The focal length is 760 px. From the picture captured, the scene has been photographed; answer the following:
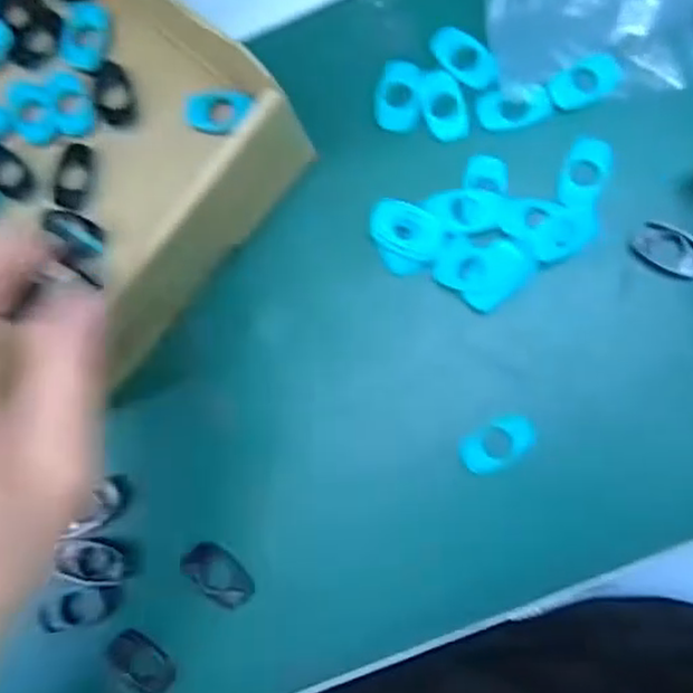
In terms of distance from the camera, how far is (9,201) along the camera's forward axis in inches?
14.85

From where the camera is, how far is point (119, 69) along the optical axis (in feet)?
1.229

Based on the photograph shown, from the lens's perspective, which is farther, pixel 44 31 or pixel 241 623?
pixel 241 623

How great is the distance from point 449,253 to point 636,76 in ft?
0.391

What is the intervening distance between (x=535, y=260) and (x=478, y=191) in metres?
0.041

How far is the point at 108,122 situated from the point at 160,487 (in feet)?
0.601

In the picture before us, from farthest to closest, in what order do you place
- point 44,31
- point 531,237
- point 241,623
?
point 241,623 > point 44,31 > point 531,237

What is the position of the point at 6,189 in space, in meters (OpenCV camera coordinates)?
(-0.165, -0.077, 0.376)

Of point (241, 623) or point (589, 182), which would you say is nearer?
point (589, 182)

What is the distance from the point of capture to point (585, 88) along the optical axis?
0.340 metres

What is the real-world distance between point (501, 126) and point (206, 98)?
5.47 inches

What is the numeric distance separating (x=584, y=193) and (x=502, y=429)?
0.112 m

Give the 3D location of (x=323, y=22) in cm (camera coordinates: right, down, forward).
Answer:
(-1.1, -16.2, 37.3)

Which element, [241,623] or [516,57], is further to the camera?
[241,623]

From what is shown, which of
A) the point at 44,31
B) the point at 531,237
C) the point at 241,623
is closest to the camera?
the point at 531,237

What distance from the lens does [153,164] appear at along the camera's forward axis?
37.4cm

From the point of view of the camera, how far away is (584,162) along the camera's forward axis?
1.104 ft

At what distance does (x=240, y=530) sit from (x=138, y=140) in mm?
210

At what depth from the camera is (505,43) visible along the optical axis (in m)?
0.337

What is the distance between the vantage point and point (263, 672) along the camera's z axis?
0.432 meters

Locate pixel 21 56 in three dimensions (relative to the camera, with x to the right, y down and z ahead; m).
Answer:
(-0.161, -0.146, 0.384)

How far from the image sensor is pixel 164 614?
0.408m

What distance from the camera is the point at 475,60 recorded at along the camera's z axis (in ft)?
1.143
